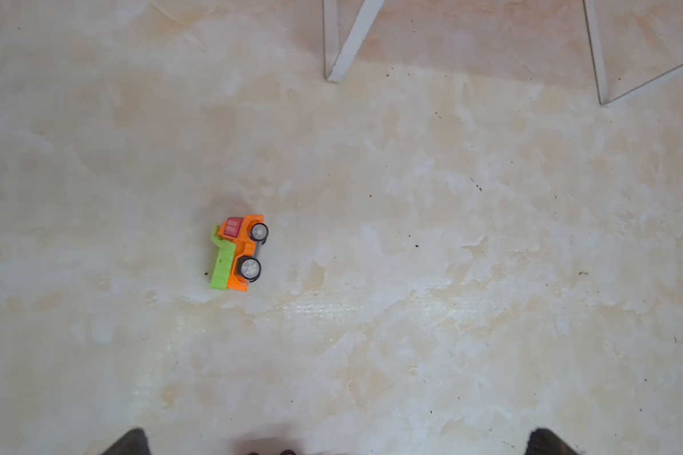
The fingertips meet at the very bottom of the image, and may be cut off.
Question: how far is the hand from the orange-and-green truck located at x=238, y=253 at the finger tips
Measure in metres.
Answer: 0.164 metres

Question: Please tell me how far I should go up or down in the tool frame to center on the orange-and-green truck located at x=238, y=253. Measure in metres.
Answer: down 0.035 metres

